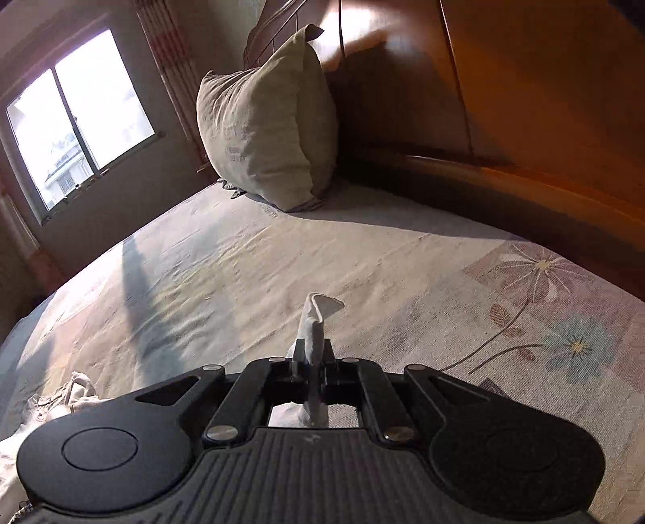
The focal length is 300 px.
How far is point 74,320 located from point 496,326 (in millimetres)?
952

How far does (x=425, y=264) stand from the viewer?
31.1cm

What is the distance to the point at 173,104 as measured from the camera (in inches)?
72.80

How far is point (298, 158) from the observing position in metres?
0.525

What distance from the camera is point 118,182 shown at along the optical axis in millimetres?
2006

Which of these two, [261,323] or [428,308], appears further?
[261,323]

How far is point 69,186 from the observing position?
76.02 inches

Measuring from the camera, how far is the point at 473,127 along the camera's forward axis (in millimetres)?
285

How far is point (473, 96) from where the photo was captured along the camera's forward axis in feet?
0.849

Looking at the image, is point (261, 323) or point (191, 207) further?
point (191, 207)

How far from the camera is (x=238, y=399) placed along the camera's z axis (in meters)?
0.071

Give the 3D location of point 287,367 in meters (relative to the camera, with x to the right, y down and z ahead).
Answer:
(-0.009, 0.032, 0.103)

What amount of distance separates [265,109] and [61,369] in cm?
68.1

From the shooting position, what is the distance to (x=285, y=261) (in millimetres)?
440

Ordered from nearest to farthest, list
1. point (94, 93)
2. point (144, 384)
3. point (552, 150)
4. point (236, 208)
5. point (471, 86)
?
point (552, 150)
point (471, 86)
point (144, 384)
point (236, 208)
point (94, 93)

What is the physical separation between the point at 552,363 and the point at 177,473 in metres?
0.234

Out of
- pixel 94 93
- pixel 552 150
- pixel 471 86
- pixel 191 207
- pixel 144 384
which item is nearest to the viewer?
pixel 552 150

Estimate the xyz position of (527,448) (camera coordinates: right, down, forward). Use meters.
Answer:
(0.046, 0.036, 0.044)

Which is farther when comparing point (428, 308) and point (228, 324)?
point (228, 324)

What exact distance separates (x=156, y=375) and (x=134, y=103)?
2.555 metres

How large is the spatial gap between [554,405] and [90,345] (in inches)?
27.96

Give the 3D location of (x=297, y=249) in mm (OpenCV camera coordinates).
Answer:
(-22, -42, 454)

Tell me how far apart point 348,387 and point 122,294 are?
0.716 meters
